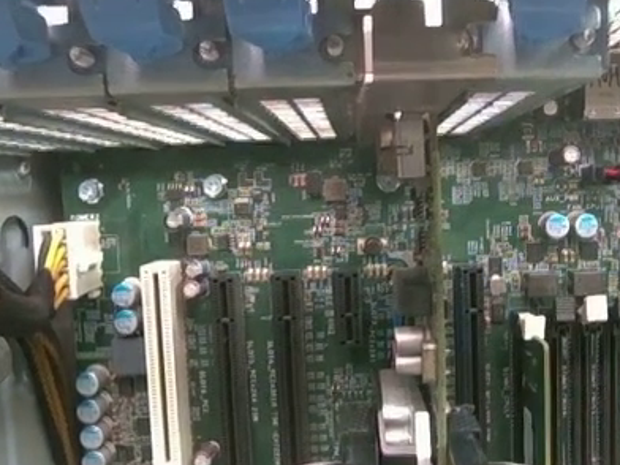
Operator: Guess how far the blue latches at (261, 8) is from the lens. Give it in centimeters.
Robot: 9.0 cm
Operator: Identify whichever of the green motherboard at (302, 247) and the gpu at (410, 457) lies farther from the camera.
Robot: The green motherboard
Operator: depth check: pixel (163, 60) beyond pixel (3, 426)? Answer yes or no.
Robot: No
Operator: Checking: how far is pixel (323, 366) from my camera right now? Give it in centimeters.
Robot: 21.7 cm
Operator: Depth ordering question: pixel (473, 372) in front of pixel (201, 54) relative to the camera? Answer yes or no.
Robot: No
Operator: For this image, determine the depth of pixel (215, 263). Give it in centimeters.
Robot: 21.7 cm
